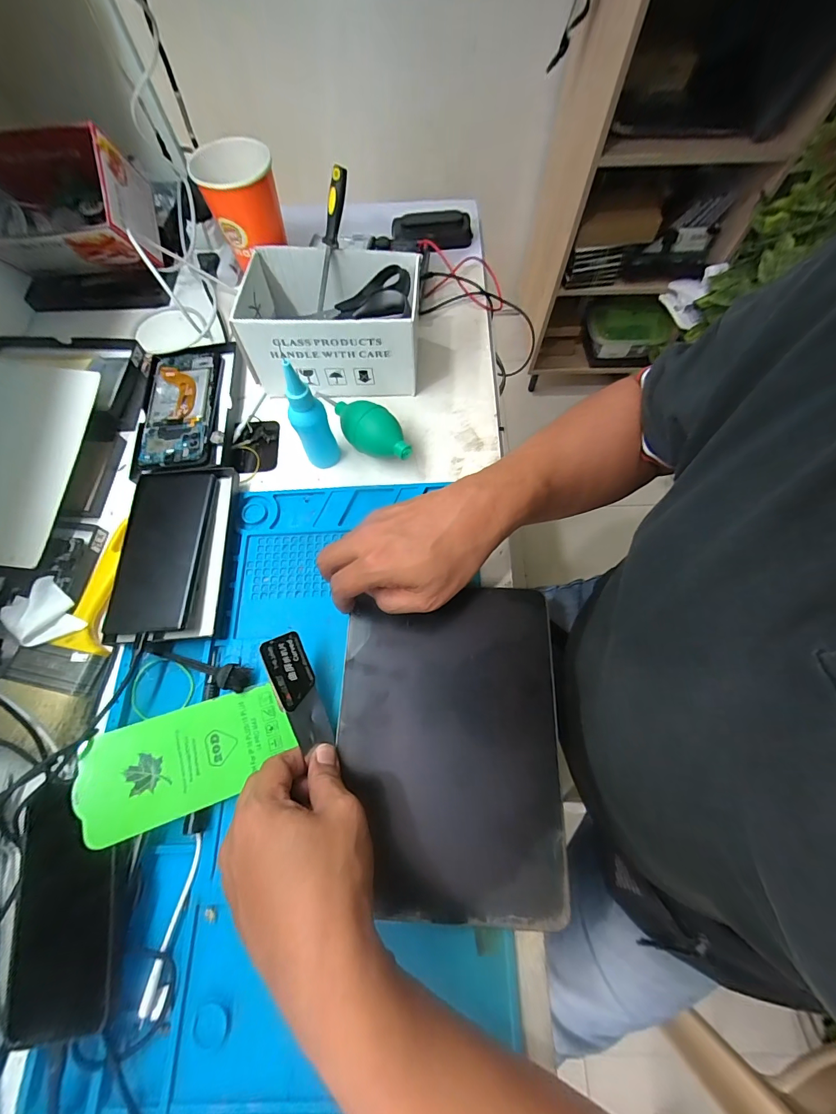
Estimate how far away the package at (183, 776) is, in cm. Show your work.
Edges: (71, 804), (289, 722)
Real span: about 17.9 cm
Span in the image = sqrt((289 - 71)^2 + (804 - 722)^2) = 233 px
Focal length: about 400 px
Distance = focal length * real span / span in the image = 400 * 17.9 / 233 = 30.7 cm
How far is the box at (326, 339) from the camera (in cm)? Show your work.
Edges: (229, 320), (418, 320)
Real span: about 20.7 cm
Span in the image = 418 - 229 = 189 px
Distance = focal length * real span / span in the image = 400 * 20.7 / 189 = 43.8 cm
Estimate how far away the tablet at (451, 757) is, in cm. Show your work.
Edges: (470, 586), (496, 926)
Real span: about 27.4 cm
Span in the image = sqrt((496 - 470)^2 + (926 - 586)^2) = 341 px
Distance = focal length * real span / span in the image = 400 * 27.4 / 341 = 32.1 cm
